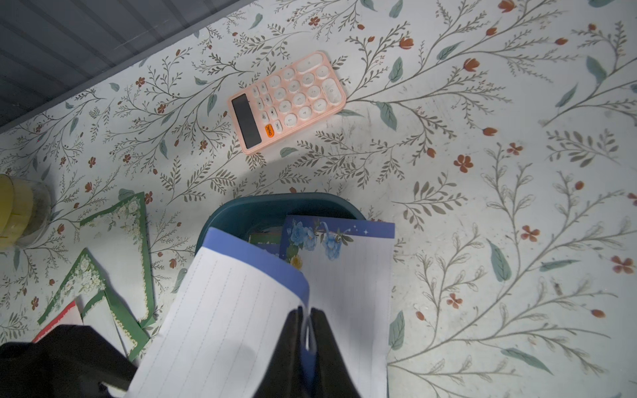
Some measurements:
Find the depth of the point at column 352, row 30. Use centimeters. 29.1 centimetres
How far off is the point at column 122, row 371 from whoever took this picture? Use centimeters. 14.0 centimetres
I want to know how far the point at column 539, row 345 is from the camera. Use centimeters. 18.6 centimetres
Who is nearer to the camera, the point at column 204, row 161 or the point at column 86, row 111? the point at column 204, row 161
Compare the depth of the point at column 44, row 193 and the point at column 169, row 329; which is closer to the camera? the point at column 169, row 329
